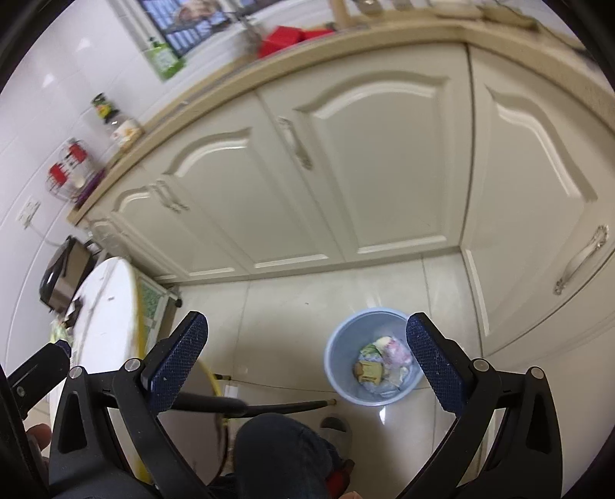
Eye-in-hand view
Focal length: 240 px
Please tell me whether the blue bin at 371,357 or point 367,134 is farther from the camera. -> the blue bin at 371,357
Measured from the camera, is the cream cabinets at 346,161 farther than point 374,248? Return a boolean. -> false
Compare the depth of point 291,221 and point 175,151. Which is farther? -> point 291,221
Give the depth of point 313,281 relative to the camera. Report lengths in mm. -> 987 mm
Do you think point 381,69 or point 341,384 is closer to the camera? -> point 381,69
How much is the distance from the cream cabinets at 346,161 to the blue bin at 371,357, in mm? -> 585 mm
